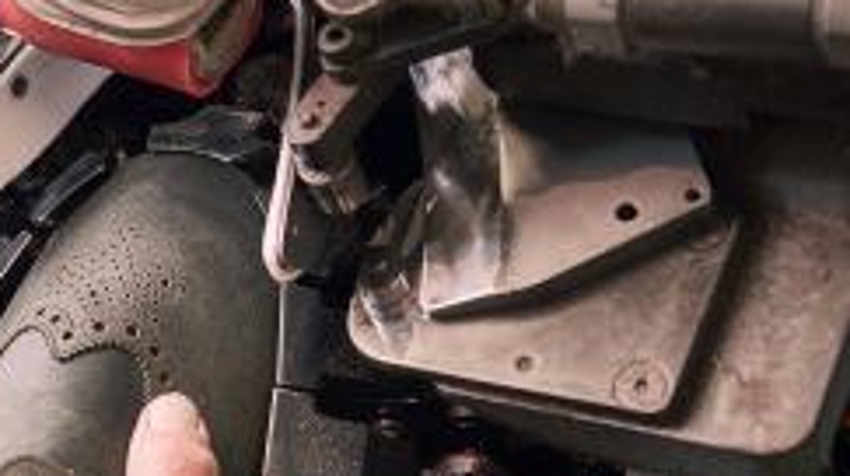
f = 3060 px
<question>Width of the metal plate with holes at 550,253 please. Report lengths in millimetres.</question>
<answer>110</answer>
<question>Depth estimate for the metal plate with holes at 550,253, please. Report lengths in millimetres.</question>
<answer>1098</answer>
